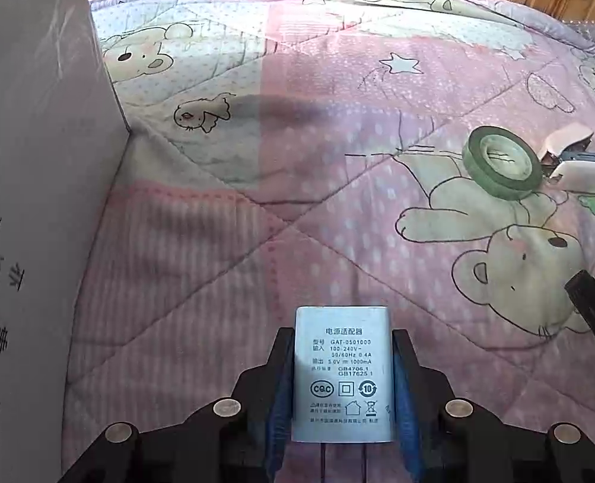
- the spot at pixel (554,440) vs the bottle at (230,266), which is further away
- I can't see the bottle here.
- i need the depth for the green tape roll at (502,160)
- About 17.6 cm from the camera.
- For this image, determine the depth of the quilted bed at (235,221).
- 15.8 cm from the camera.
